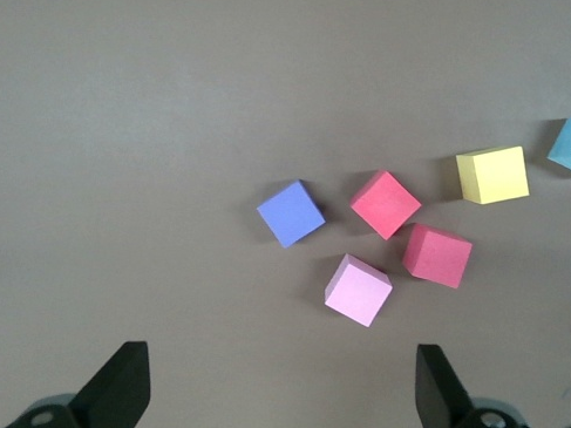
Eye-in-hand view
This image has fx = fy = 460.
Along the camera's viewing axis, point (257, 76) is 0.591 meters out.
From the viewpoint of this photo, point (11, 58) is 0.601 meters away.
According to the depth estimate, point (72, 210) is 0.626 meters from the camera.
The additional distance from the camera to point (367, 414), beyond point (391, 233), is 0.097 meters.
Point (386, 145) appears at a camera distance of 0.598 meters.
